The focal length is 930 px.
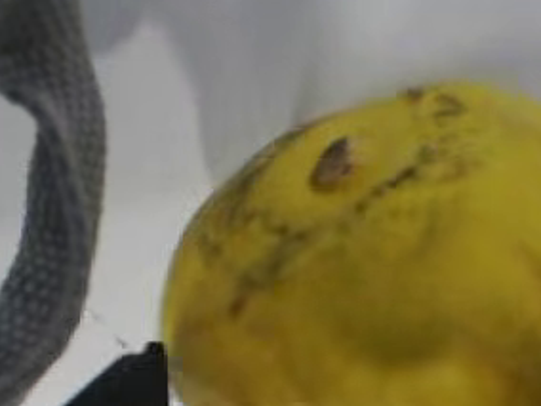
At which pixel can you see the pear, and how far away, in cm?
(404, 298), 11.6 cm

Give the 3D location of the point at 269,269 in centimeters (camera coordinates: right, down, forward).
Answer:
(0.0, 0.9, 12.3)

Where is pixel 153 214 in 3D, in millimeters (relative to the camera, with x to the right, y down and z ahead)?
(-22, 2, 184)

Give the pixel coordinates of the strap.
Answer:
(40,159)

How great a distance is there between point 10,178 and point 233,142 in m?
0.043

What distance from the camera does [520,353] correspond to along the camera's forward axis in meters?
0.115

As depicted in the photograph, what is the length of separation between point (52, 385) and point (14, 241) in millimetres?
29

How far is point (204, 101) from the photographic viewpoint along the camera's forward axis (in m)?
0.179

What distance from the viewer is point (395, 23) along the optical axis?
17.0cm

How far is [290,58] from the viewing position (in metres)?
0.174

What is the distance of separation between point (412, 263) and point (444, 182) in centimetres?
1.4

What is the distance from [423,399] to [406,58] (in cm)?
7.7

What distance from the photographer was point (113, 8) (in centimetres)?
17.8

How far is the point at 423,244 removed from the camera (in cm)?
11.9

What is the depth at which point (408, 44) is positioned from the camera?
0.170 metres

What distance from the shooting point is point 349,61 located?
0.566ft
